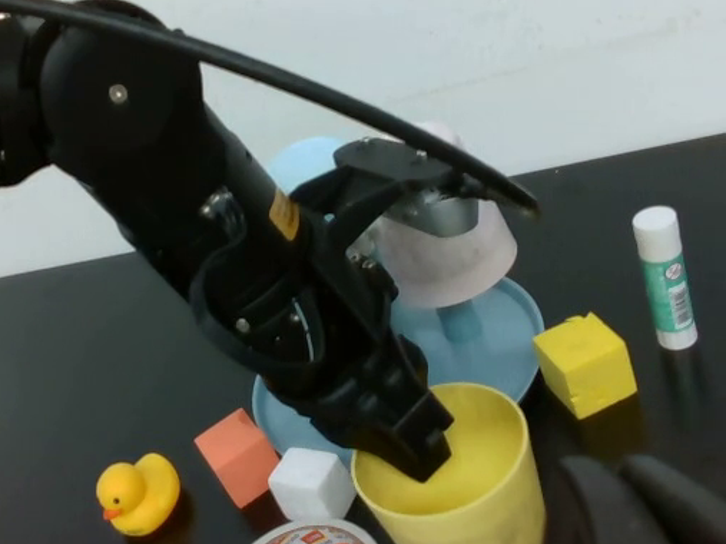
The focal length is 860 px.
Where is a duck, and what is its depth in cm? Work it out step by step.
Pixel: (135, 493)
Opposite edges: (101, 508), (180, 484)
Size in pixels = √((180 - 101)² + (508 - 484)²) = 83 px
True size ≈ 4.3 cm
Distance from the camera = focal length · true size / size in pixels = 860 · 4.3 / 83 = 44.6 cm
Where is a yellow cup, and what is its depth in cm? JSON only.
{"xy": [466, 527], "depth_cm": 31.3}
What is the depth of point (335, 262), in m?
0.298
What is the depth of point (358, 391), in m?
0.317
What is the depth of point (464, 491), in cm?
35.6
